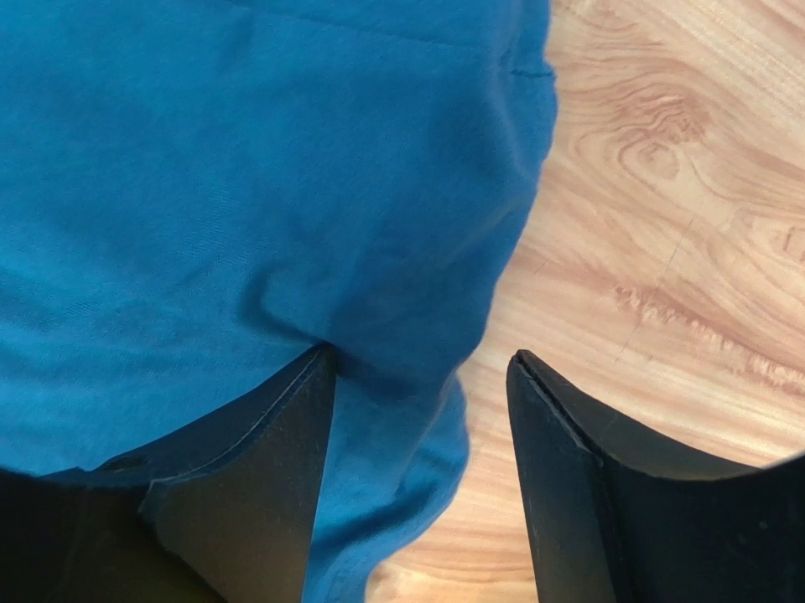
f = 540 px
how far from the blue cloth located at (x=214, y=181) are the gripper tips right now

7.3 cm

